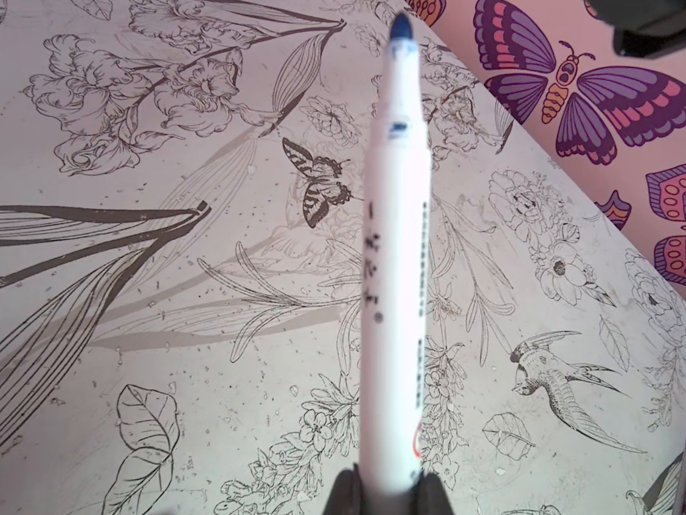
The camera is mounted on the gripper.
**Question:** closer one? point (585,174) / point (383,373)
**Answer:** Point (383,373), I think.

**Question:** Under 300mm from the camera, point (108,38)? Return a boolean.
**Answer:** False

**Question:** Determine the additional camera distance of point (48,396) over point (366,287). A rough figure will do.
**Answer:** Estimated 147mm.

